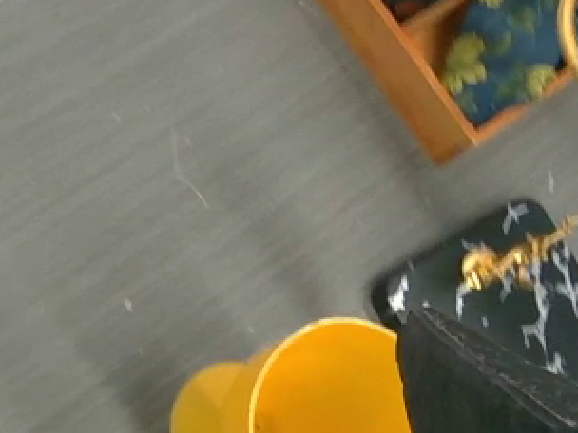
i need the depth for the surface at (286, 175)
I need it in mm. 491
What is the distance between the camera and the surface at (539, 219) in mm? 524
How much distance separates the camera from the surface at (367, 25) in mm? 505
